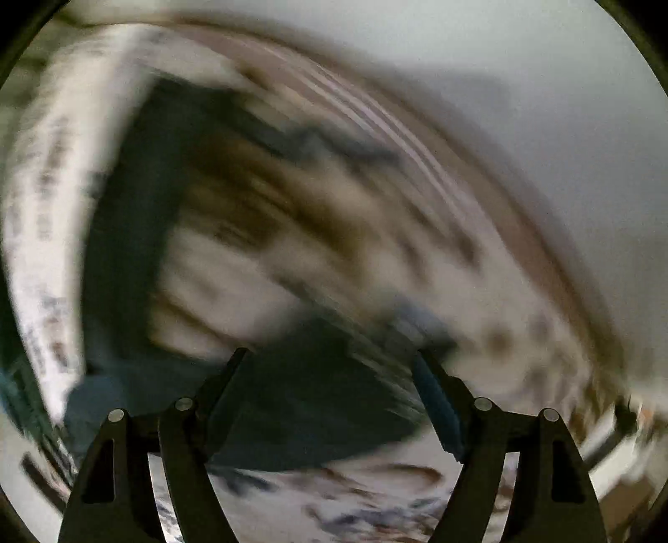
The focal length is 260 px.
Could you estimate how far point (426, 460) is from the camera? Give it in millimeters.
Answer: 176 mm
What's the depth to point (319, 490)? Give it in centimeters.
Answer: 19.3 cm
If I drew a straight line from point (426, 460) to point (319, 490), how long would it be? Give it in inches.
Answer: 4.4 in
